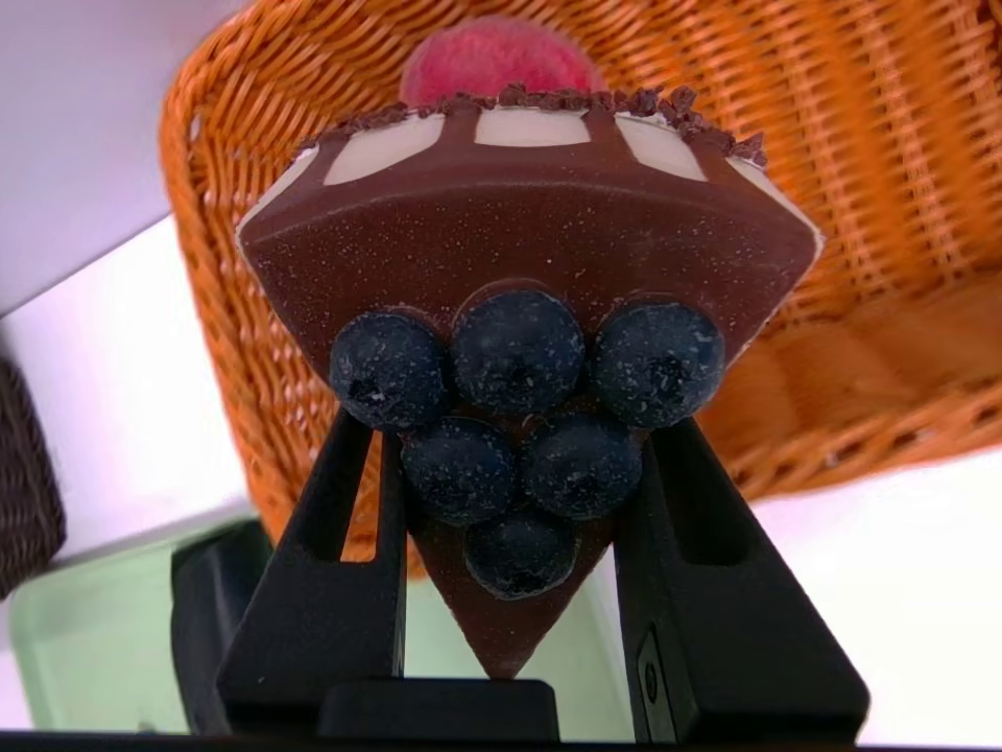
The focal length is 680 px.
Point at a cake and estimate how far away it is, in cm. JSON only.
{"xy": [530, 252], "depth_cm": 7.2}
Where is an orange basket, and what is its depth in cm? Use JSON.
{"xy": [920, 100], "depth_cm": 21.5}
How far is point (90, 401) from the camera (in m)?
0.413
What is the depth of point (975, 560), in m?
0.225
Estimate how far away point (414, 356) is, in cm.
7.5
